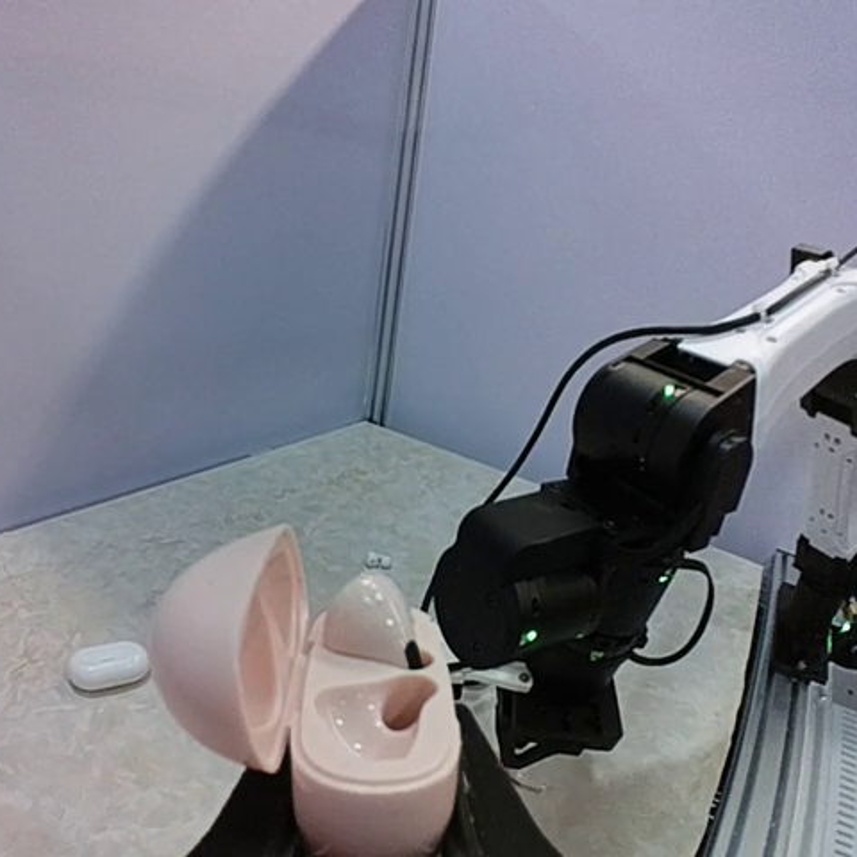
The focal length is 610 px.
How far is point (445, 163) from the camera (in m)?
0.96
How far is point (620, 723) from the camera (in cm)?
29.5
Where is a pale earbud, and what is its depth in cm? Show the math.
Position in the image: (368, 624)
Edge pixels: (325, 620), (413, 620)
Apparent size = 413 - 325 = 88 px
True size ~ 1.3 cm
Distance = focal length * true size / apparent size = 610 * 1.3 / 88 = 9.0 cm
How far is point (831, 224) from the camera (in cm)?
61.6
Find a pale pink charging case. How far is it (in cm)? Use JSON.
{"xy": [250, 679], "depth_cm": 6.7}
